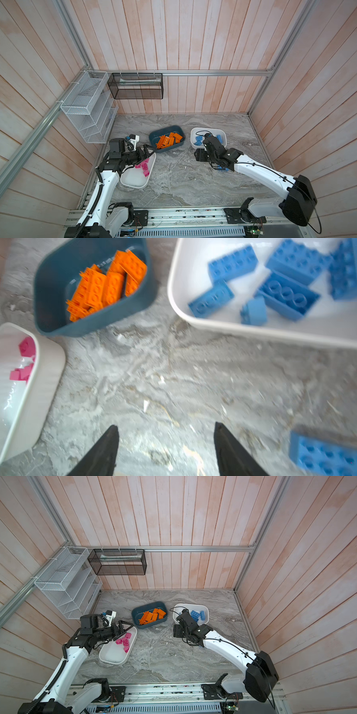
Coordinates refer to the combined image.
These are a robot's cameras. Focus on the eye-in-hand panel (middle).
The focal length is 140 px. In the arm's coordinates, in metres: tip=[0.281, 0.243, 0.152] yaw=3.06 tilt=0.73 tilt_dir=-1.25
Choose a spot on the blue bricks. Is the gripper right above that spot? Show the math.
Blue bricks: at (287, 276)
Going straight down, the gripper lands at: (191, 402)
Gap right in the image ~ 0.144 m
Gap up in the image ~ 0.167 m
Image right, in the arm's axes = (cos(yaw), sin(yaw)) = (cos(3.06), sin(3.06)) = (-0.997, 0.082)
Image up, in the arm's axes = (-sin(yaw), cos(yaw)) = (-0.082, -0.997)
Move = gap right * image right + gap up * image up = 0.144 * (-0.997, 0.082) + 0.167 * (-0.082, -0.997) = (-0.157, -0.155) m
Goal = tip + move = (0.281, 0.243) + (-0.157, -0.155) = (0.124, 0.088) m
Distance to move = sqrt((-0.157)**2 + (-0.155)**2) = 0.221 m
Lined up (within 0.02 m)? 0.221 >= 0.02, so no
